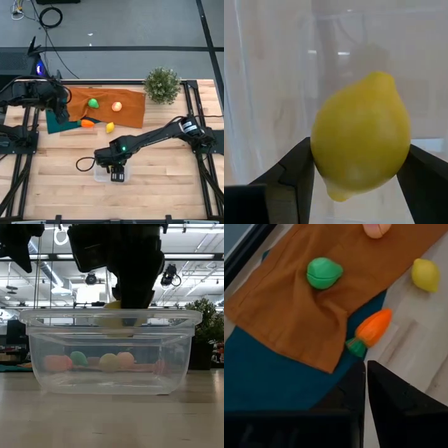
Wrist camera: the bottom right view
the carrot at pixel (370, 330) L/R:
right
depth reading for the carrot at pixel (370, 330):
31.3 cm
